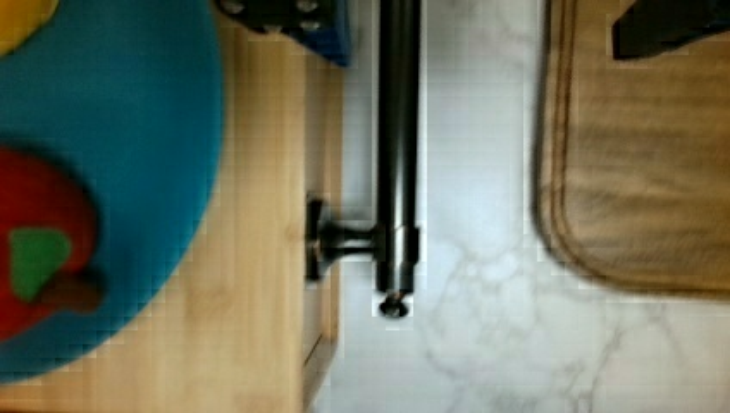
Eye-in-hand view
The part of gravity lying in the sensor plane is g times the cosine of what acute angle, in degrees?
About 84°.
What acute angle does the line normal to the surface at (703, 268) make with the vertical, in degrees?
About 1°.
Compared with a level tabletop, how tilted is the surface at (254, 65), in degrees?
About 0°.
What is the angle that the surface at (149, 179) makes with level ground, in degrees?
About 18°.
